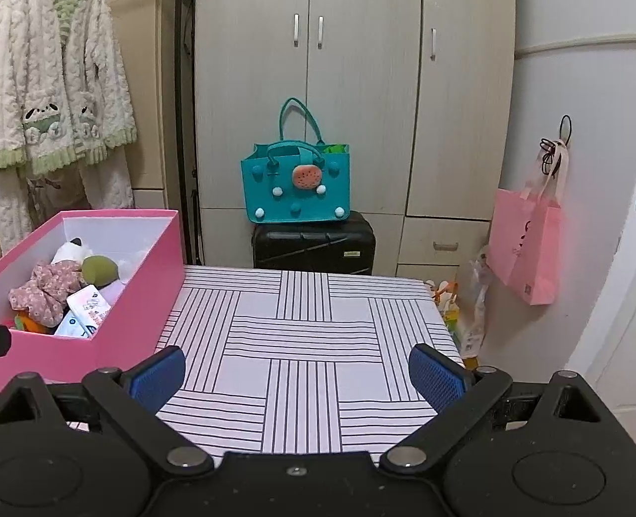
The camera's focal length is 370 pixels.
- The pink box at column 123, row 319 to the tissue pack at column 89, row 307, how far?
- About 11.0 centimeters apart.
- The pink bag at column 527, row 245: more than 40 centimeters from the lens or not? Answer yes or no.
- yes
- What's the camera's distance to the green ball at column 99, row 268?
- Roughly 42.0 centimeters.
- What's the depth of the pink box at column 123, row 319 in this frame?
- 30.6 centimeters from the camera.
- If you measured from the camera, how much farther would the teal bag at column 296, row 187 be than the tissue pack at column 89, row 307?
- Looks like 65.3 centimeters.
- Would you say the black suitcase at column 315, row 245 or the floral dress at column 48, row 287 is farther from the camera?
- The black suitcase is farther.
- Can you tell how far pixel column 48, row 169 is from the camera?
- Somewhere near 81.6 centimeters.
